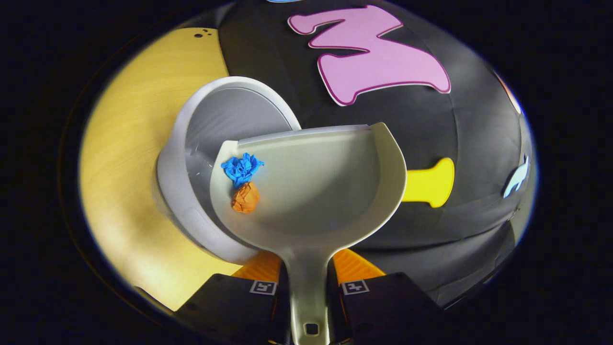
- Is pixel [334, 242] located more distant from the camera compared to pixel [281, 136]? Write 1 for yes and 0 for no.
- 0
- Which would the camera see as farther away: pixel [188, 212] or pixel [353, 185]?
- pixel [353, 185]
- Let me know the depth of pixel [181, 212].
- 66 millimetres
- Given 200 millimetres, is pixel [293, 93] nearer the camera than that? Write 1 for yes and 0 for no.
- 0
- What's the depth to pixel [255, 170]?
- 171 millimetres
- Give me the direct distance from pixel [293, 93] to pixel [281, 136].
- 206 millimetres
